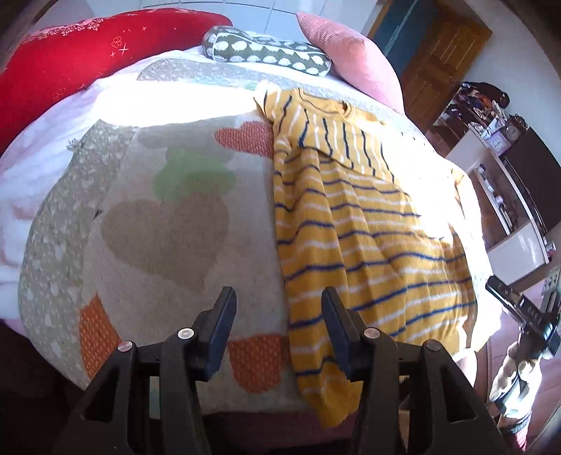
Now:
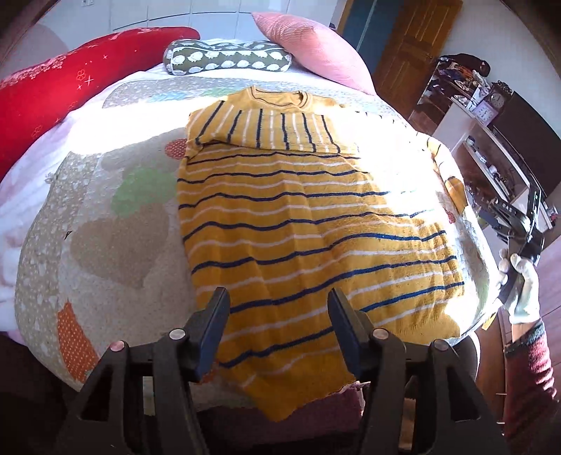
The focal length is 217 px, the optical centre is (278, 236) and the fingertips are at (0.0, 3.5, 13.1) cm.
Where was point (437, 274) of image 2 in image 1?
[459, 294]
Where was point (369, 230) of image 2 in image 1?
[416, 250]
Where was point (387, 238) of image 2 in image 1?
[426, 258]
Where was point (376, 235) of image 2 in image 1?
[420, 255]
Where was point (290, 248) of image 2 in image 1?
[359, 258]
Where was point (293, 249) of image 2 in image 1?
[361, 259]
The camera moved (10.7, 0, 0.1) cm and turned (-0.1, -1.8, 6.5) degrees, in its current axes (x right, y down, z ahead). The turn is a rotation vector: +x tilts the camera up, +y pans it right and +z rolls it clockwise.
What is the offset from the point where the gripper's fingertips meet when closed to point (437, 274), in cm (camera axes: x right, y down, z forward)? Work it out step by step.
In image 1: (459, 294)
Lens distortion: too large to triangulate
Estimated depth ≈ 22.1 cm
Right of the camera ≈ 20.4 cm
Down from the camera ≈ 5.0 cm
From the fingertips = (right, down, depth) − fingertips = (20.4, 5.0, 22.1) − (0.0, 3.5, 13.1) = (20.4, 1.5, 9.0) cm
Between the fingers? no
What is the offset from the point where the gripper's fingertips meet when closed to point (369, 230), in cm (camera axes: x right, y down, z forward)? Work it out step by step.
In image 1: (416, 250)
Lens distortion: too large to triangulate
Estimated depth ≈ 22.7 cm
Right of the camera ≈ 10.1 cm
Down from the camera ≈ -0.6 cm
From the fingertips = (right, down, depth) − fingertips = (10.1, -0.6, 22.7) − (0.0, 3.5, 13.1) = (10.1, -4.1, 9.6) cm
Between the fingers? no
